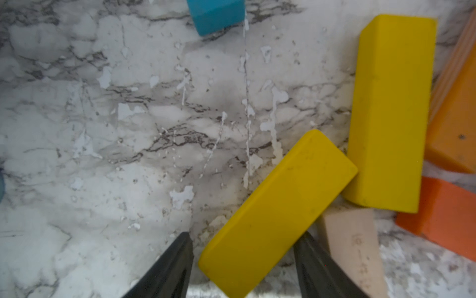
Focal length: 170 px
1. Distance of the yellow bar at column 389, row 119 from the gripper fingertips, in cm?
Roughly 10.0 cm.
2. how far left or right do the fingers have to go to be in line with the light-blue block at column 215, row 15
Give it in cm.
About 1.4 cm left, I think.
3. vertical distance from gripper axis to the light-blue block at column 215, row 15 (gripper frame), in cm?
10.7 cm up in the wrist view.
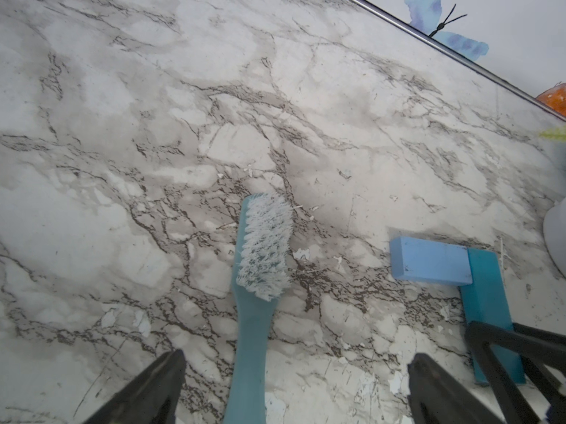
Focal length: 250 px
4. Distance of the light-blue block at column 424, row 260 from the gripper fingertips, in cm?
Roughly 13.8 cm.
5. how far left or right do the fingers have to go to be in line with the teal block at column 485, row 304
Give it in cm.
About 14.3 cm right, I think.
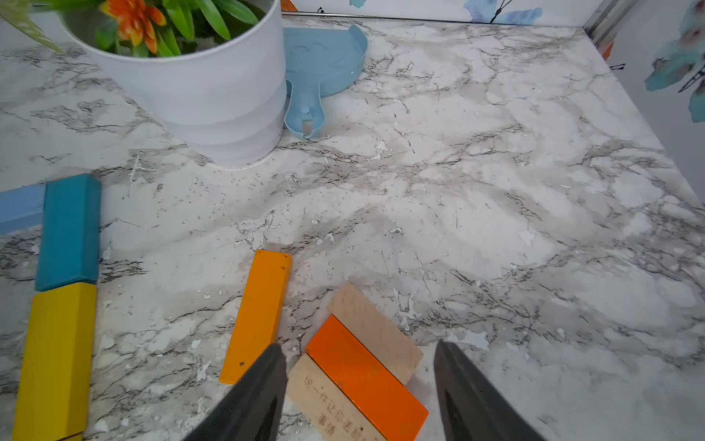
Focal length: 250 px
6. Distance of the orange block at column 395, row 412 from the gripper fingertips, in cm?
Roughly 10.7 cm.
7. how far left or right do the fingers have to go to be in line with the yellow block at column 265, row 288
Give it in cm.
About 7.0 cm left, I think.
